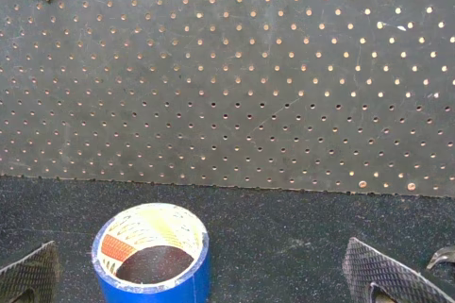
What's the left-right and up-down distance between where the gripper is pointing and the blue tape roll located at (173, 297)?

0.8 inches left, 4.6 inches down.

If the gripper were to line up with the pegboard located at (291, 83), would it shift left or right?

Right.

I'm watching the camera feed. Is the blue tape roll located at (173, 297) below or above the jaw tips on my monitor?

Below.

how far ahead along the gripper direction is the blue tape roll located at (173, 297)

2.5 inches.

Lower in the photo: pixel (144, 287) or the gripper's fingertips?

Pixel (144, 287).

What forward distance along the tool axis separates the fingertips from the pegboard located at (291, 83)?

9.1 inches.

